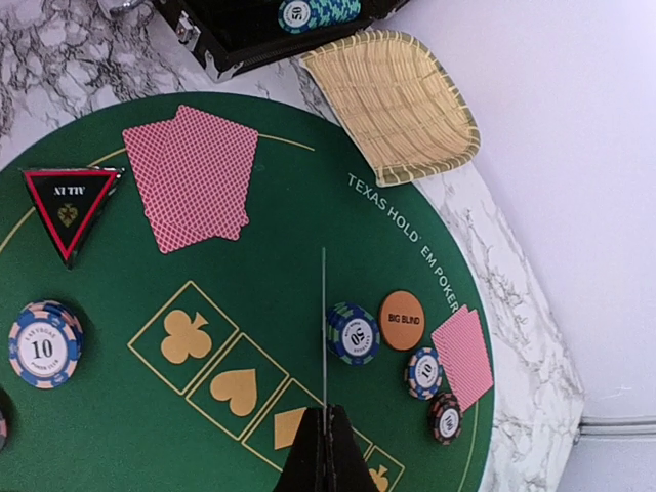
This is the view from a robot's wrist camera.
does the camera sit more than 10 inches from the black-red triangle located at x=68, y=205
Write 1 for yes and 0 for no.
0
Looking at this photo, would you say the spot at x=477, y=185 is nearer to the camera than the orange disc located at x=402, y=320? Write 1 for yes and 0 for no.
0
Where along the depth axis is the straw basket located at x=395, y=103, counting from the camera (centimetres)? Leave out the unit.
34.5
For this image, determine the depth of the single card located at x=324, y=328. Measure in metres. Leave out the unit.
0.238
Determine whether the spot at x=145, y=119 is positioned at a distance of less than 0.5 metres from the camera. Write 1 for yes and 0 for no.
1
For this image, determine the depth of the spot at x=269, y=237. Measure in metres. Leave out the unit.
0.238
